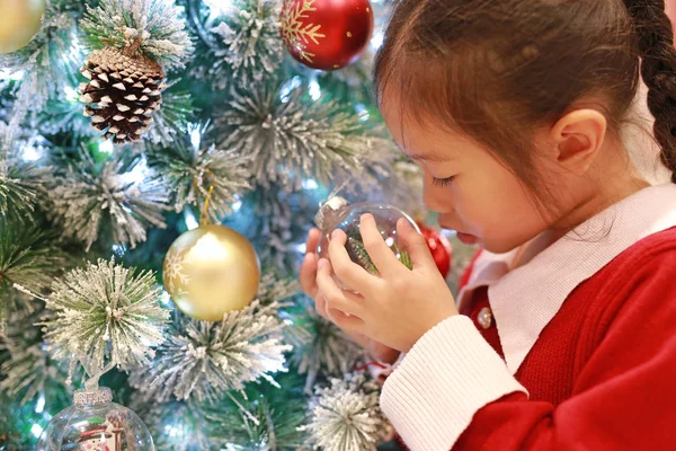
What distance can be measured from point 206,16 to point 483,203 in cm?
40

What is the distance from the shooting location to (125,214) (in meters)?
0.71

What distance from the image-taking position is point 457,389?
60cm

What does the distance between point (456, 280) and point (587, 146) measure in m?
0.42

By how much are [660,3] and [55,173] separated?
0.69 m

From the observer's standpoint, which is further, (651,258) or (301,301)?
(301,301)

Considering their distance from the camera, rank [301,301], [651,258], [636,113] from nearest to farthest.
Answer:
[651,258], [636,113], [301,301]

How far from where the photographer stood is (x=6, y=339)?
711 mm

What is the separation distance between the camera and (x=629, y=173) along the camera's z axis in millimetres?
729

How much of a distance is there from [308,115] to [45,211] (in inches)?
12.8

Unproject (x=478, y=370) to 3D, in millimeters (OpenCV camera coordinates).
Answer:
(131, 136, 605)

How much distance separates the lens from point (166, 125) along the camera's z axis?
716 millimetres

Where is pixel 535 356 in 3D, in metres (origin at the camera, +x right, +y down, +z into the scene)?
(0.20, 0.13, 0.66)

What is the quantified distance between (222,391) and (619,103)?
55cm

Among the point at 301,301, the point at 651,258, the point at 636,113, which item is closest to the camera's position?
the point at 651,258

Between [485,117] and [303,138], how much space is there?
23 centimetres

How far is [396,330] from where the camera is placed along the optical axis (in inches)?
26.0

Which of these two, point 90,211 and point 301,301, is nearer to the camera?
point 90,211

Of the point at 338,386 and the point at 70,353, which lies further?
the point at 338,386

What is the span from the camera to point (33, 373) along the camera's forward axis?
2.35 ft

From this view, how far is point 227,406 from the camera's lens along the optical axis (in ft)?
2.58

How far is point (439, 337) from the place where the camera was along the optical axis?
0.63 m

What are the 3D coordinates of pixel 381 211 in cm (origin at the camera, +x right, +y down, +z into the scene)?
(5, -2, 75)
